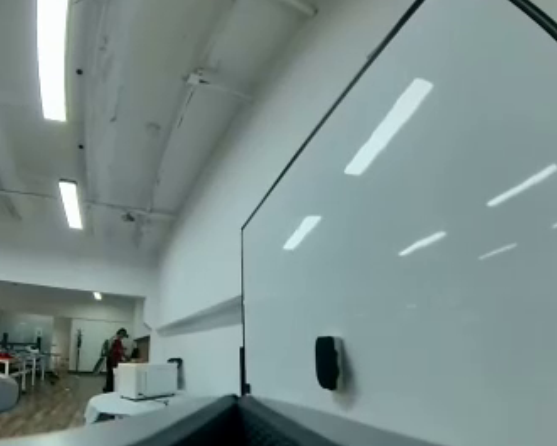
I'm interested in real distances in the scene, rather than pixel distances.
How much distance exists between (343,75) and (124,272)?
452.1 cm

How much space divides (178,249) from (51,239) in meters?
2.799

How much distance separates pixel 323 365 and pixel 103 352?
6.632 metres

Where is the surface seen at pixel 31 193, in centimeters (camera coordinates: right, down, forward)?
(-392.2, -66.0, 304.2)

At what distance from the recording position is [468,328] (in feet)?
0.960

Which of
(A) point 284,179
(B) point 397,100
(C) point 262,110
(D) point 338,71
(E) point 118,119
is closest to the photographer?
(B) point 397,100

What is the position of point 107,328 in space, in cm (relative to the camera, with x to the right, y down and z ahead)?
(-420.0, 250.2, 503.4)

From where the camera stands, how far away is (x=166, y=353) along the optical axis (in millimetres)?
3314

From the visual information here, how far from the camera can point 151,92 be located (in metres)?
2.251

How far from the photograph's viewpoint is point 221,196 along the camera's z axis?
2.180 meters

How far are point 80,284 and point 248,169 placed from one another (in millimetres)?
3861

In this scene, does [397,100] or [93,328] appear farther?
[93,328]

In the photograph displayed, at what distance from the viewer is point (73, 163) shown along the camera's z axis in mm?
2894

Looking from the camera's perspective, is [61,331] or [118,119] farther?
[61,331]

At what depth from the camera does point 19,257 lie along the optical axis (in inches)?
122.39

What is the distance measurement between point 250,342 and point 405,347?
0.734 metres

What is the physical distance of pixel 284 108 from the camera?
161.7 centimetres

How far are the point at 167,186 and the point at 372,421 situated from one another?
130.70 inches

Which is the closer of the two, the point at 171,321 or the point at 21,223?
the point at 171,321

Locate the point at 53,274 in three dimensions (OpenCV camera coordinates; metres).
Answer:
(-3.861, 0.752, 3.325)

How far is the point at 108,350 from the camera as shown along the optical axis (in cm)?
473.5

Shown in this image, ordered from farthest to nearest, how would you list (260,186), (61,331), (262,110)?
(61,331) > (262,110) > (260,186)

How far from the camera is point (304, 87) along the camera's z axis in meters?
1.470
